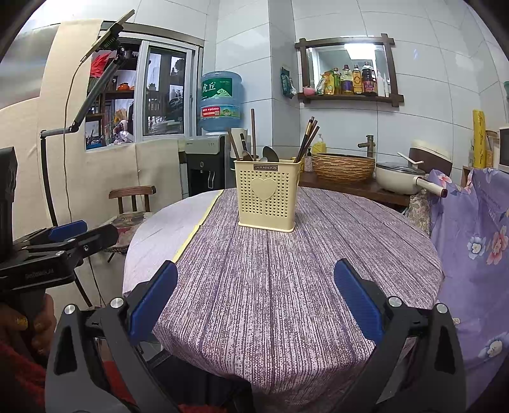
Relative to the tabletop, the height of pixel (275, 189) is 9 centimetres.
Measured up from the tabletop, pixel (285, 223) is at 2 centimetres.
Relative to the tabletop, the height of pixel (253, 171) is 13 centimetres.
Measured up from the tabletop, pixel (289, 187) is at 10 centimetres.
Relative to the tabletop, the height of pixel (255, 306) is 0 centimetres.
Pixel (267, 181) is 11 centimetres above the tabletop.
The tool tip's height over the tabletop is 11 centimetres.
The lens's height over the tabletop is 19 centimetres.
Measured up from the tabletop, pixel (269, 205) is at 6 centimetres.
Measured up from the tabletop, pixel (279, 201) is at 7 centimetres.
